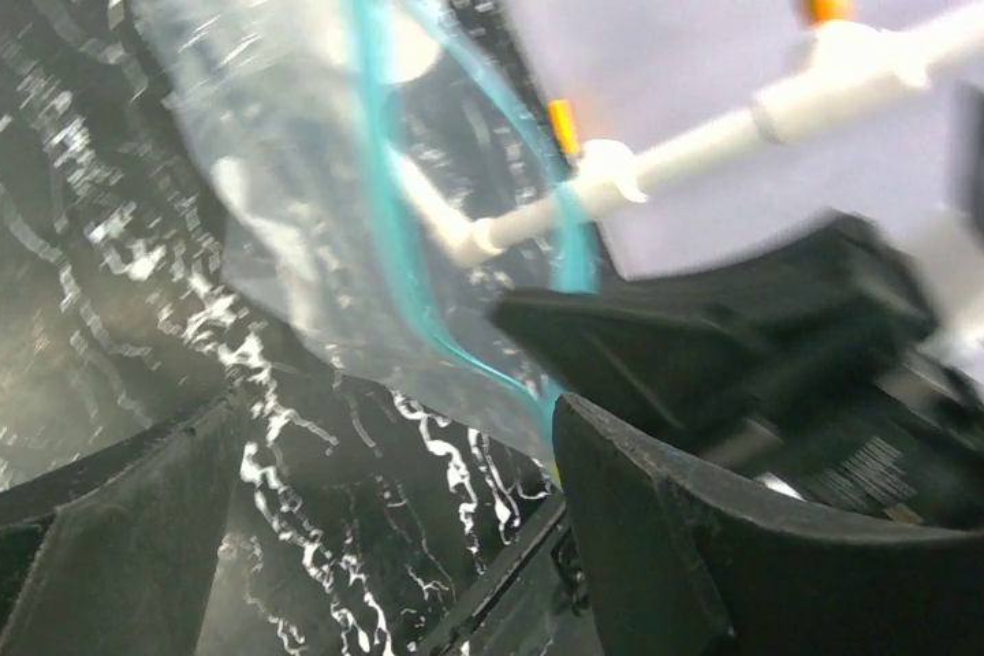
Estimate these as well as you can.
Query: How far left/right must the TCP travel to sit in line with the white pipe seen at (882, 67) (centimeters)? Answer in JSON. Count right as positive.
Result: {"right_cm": 24.2}
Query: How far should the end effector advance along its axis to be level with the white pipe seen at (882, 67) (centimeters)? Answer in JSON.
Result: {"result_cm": 20.9}
